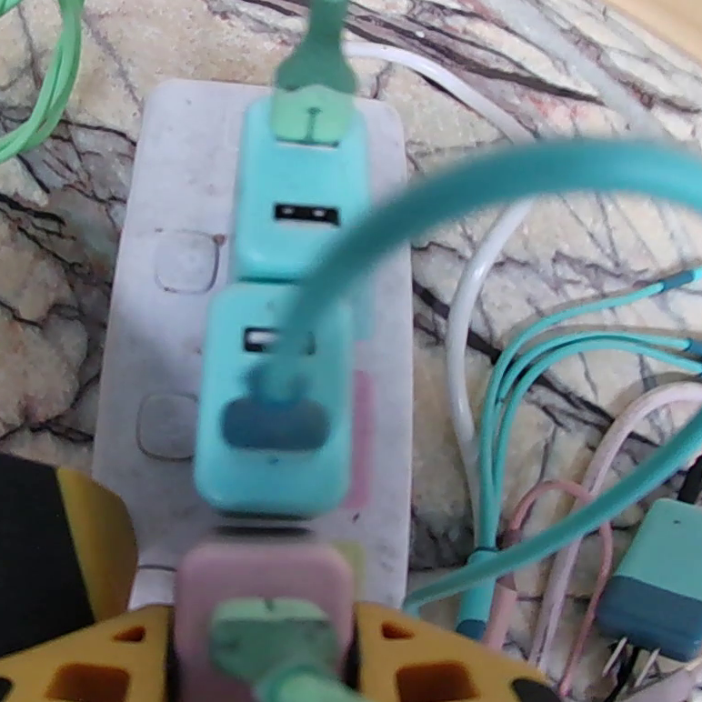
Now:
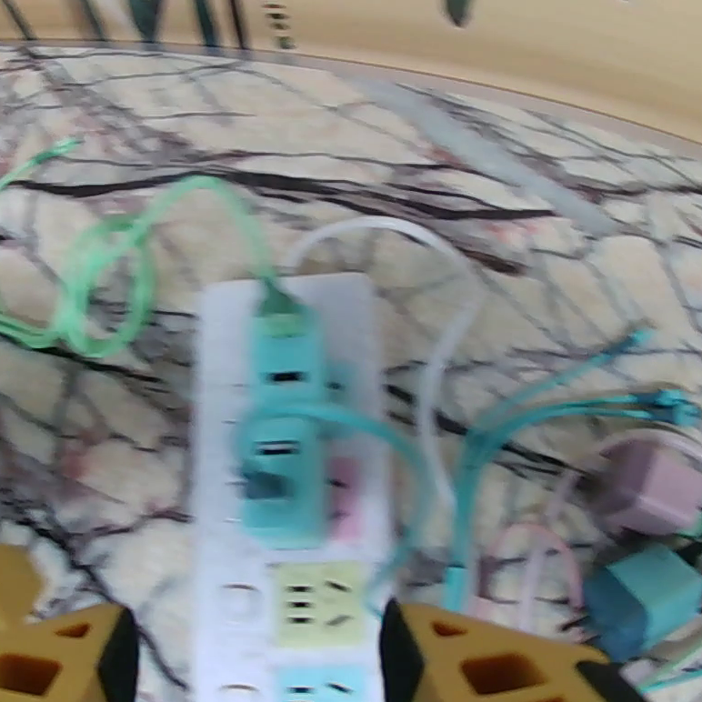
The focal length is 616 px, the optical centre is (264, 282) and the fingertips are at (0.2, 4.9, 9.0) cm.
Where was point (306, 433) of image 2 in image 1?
[339, 323]
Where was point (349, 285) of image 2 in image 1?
[374, 116]
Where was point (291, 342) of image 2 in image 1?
[316, 153]
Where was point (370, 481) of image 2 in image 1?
[384, 414]
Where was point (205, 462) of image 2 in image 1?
[125, 350]
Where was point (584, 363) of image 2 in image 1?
[636, 289]
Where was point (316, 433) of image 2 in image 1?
[349, 323]
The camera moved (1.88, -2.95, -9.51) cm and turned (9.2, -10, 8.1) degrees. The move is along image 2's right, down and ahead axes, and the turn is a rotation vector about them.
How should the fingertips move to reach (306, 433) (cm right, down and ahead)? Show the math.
In image 1: (339, 323)
Lens distortion: small
With the camera's turn undone = (339, 323) rotated by (-9.2, 10, -8.1) degrees = (467, 408)
Parallax in x = 467 - 306 = 161 px
Pixels from centre = 467 - 264 = 203 px
Depth = (focal length × move right - pixels from centre × move ahead) / parallax = (616 × 1.88 - 203 × (-9.51)) / 161 = (1158.08 - (-1930.53)) / 161 = 3088.61 / 161 = 19.2 cm
Right of the camera = (x - centre x) × depth / focal length = (306 - 264) × 19.2 / 616 = 1.3 cm
Down from the camera = (y - centre y) × depth / focal length = (433 - 282) × 19.2 / 616 = 4.7 cm
From the fingertips = (right, down, depth) - fingertips = (1.3, 4.7, 19.2) - (0.2, 4.9, 9.0) = (1.1, -0.2, 10.2) cm
Between the fingers? no
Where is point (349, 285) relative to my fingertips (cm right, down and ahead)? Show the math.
In image 1: (374, 116)
Lens distortion: small
With the camera's turn undone = (374, 116) rotated by (-9.2, 10, -8.1) degrees = (466, 192)
Parallax in x = 466 - 349 = 117 px
Pixels from centre = 466 - 264 = 202 px
Depth = (focal length × move right - pixels from centre × move ahead) / parallax = (616 × 1.88 - 202 × (-9.51)) / 117 = (1158.08 - (-1921.02)) / 117 = 3079.1 / 117 = 26.3 cm
Right of the camera = (x - centre x) × depth / focal length = (349 - 264) × 26.3 / 616 = 3.6 cm
Down from the camera = (y - centre y) × depth / focal length = (285 - 282) × 26.3 / 616 = 0.1 cm
From the fingertips = (right, down, depth) - fingertips = (3.6, 0.1, 26.3) - (0.2, 4.9, 9.0) = (3.4, -4.8, 17.3) cm
Between the fingers? no
